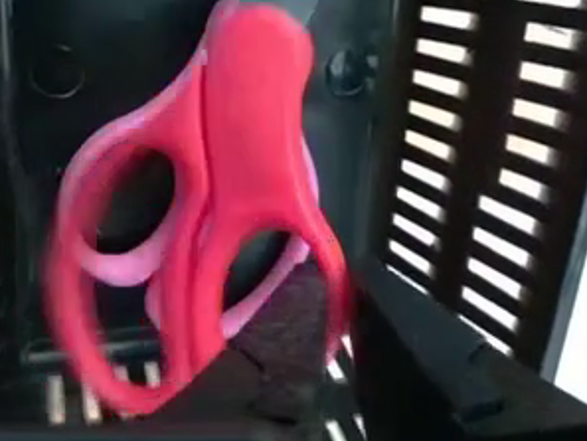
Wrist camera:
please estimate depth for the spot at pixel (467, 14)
125 mm.

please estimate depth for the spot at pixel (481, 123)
126 mm.

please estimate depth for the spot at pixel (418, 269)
145 mm.

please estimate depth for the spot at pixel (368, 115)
146 mm.

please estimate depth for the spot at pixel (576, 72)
109 mm.

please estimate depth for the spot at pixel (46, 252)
129 mm.

